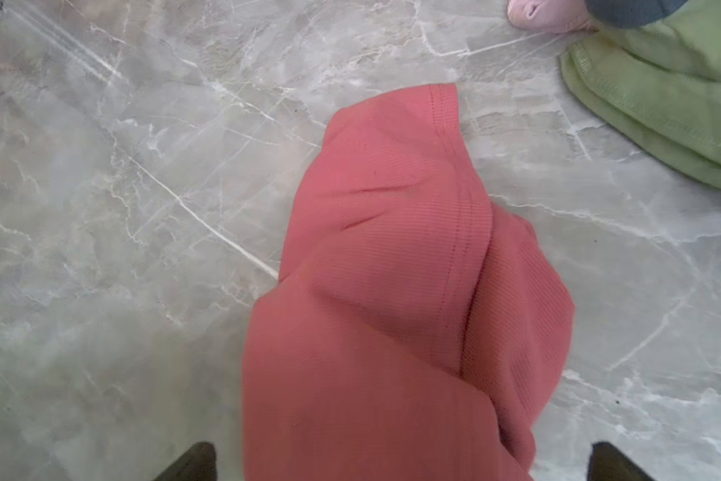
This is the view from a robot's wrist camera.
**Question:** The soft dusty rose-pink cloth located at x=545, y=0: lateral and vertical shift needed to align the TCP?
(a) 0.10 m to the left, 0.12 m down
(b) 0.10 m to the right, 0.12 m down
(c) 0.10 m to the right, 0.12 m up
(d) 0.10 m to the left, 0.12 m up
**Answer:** (c)

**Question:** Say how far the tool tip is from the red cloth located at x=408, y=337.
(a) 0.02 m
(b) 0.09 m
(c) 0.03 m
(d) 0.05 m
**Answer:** (b)

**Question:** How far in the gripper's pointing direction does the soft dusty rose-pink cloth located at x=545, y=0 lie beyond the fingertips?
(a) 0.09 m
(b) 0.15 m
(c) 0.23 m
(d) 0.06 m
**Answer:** (c)

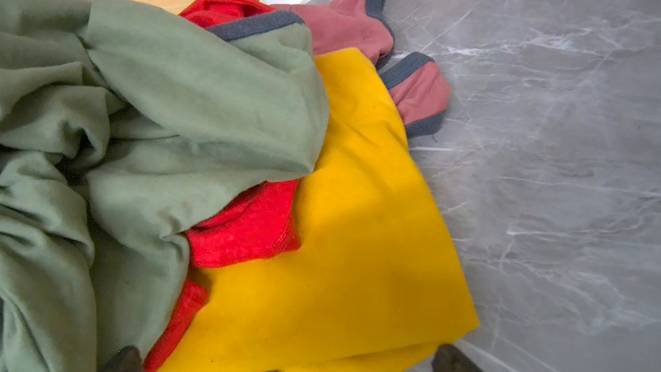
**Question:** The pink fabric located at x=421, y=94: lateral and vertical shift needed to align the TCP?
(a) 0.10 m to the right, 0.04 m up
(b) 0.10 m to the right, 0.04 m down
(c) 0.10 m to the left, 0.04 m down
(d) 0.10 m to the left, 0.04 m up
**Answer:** (a)

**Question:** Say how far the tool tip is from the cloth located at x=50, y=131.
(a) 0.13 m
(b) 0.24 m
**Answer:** (a)

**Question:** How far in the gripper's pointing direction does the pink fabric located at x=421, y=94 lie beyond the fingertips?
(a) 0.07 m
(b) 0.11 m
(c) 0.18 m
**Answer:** (c)

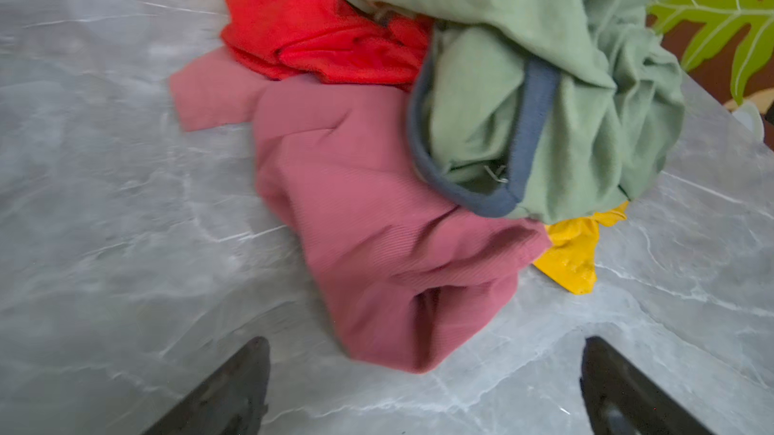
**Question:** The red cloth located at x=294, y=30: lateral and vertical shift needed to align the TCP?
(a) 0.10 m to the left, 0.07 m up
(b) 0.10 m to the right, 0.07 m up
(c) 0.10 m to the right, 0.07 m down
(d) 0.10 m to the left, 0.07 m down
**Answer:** (a)

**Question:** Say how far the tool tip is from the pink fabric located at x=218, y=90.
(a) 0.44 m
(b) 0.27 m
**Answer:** (b)

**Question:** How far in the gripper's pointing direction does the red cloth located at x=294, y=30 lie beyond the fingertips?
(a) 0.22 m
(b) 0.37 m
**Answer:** (a)

